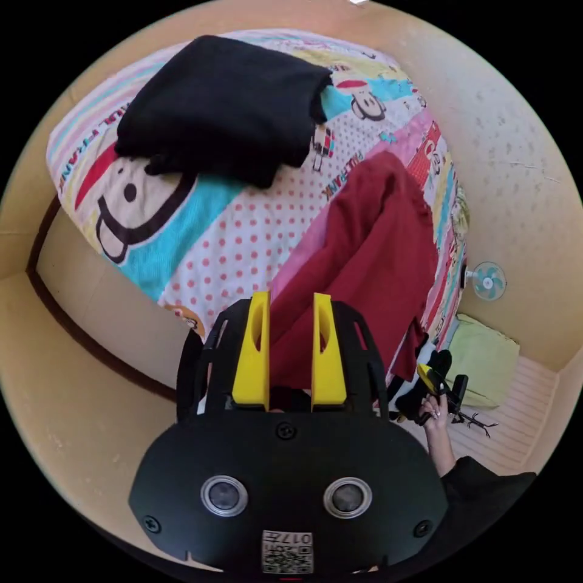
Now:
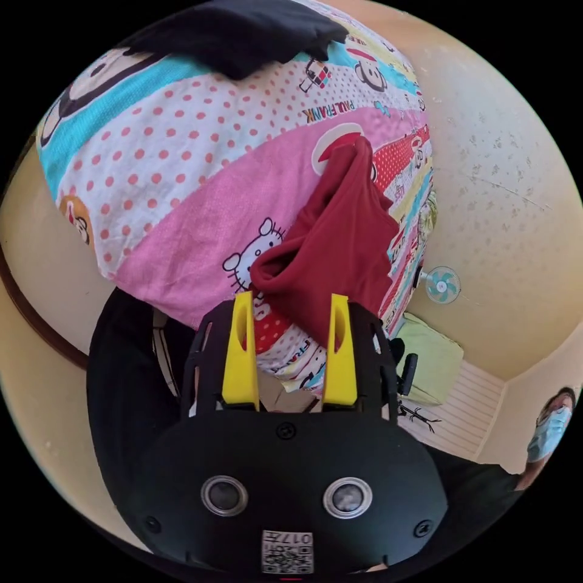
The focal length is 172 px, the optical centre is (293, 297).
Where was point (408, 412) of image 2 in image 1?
[466, 418]
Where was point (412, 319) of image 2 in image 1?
[466, 320]
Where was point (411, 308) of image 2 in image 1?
[464, 309]
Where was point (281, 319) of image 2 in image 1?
hidden
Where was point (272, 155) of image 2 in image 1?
[308, 245]
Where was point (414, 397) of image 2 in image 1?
[471, 402]
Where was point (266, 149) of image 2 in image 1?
[304, 243]
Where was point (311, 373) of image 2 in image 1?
hidden
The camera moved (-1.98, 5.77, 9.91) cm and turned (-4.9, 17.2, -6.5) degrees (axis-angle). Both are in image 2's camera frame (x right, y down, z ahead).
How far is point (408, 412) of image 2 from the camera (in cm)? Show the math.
Match in image 1: (466, 418)
Lens distortion: too large to triangulate
Estimated depth ≈ 186.1 cm
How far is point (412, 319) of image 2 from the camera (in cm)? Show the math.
Match in image 1: (466, 320)
Lens distortion: too large to triangulate
Estimated depth ≈ 223.1 cm
